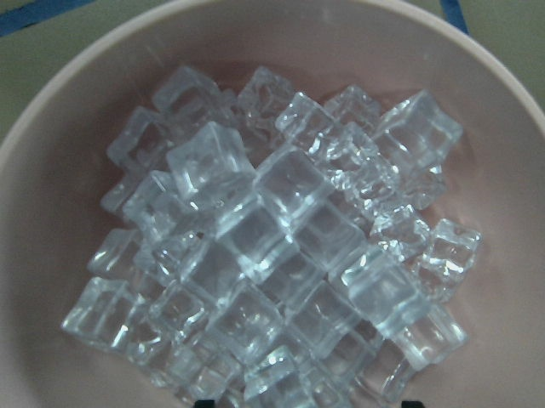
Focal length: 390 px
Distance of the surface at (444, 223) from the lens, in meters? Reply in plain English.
The z-distance from the camera to the surface at (444, 223) is 0.177 m.

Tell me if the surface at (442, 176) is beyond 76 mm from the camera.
Yes

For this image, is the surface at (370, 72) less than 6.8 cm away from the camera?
No

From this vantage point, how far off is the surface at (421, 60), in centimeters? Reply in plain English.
The distance from the camera to the surface at (421, 60) is 13.5 cm.

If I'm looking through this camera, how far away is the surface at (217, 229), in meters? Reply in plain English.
The surface at (217, 229) sits 0.152 m from the camera.

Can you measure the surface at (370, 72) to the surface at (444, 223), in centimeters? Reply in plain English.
The distance from the surface at (370, 72) to the surface at (444, 223) is 7.6 cm.

